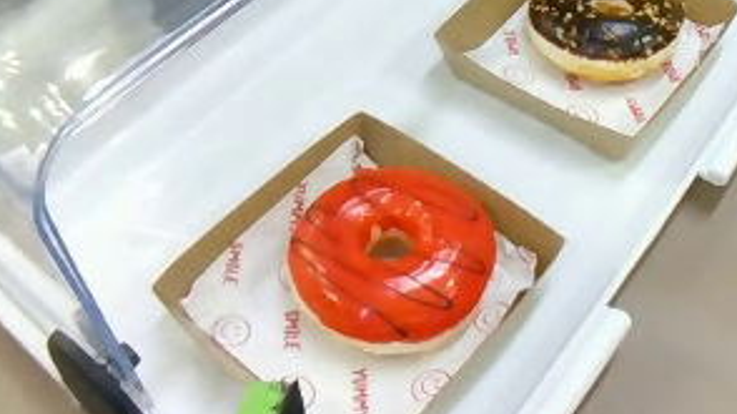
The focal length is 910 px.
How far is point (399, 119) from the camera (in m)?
0.496
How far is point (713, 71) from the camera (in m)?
0.539
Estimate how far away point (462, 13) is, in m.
0.519
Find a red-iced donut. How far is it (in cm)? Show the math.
Location: (394, 249)
Edge pixels: (303, 213), (478, 301)
Size in pixels = √((478 - 303)² + (301 - 213)²) = 196 px
Real size ≈ 9.0 cm
Distance from the camera = focal length · real size / size in pixels = 910 · 9.0 / 196 = 41.8 cm
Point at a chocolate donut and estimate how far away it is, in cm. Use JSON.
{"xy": [600, 18], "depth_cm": 53.2}
